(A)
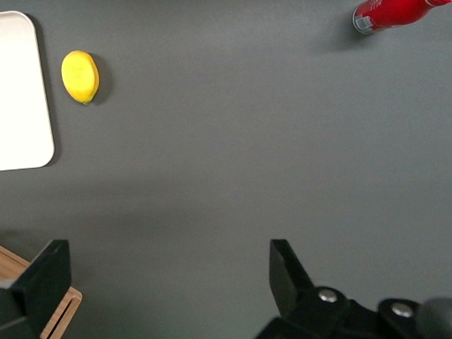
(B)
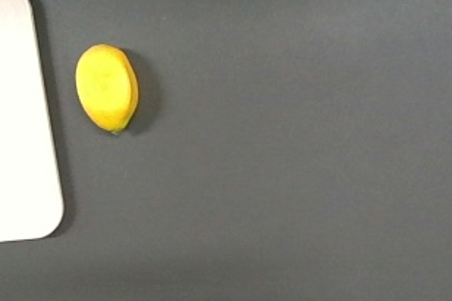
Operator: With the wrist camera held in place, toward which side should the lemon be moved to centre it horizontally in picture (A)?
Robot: Right.
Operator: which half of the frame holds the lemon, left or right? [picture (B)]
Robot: Left.
